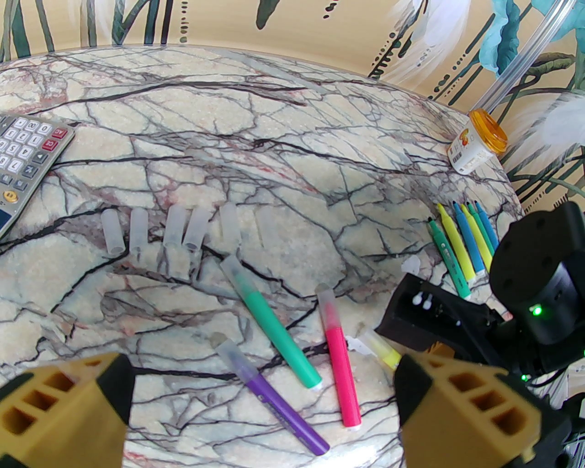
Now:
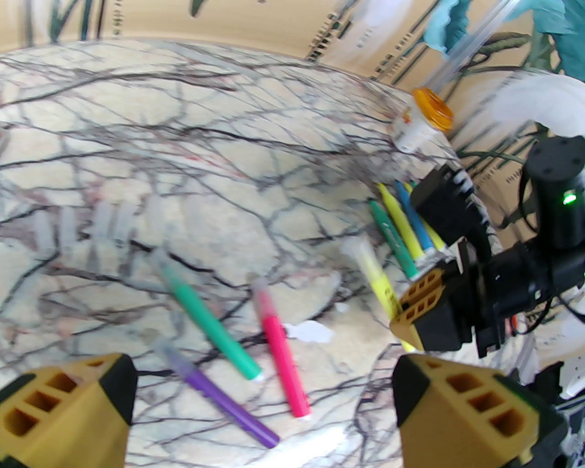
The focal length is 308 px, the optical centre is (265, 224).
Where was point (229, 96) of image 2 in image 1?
[298, 110]
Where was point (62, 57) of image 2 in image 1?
[128, 60]
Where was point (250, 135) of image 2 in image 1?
[319, 150]
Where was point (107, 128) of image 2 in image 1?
[179, 134]
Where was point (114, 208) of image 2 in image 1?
[188, 213]
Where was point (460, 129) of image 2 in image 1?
[511, 152]
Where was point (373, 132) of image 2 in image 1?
[432, 152]
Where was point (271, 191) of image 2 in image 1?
[340, 206]
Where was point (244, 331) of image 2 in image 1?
[308, 340]
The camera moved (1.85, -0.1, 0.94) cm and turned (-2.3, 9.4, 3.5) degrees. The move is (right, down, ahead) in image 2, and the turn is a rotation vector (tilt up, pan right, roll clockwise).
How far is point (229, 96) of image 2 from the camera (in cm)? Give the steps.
Same point in image 1: (298, 110)
Lens distortion: too large to triangulate
Depth ≈ 37.5 cm
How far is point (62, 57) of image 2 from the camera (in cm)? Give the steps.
Same point in image 1: (128, 60)
Lens distortion: too large to triangulate
Depth ≈ 29.3 cm
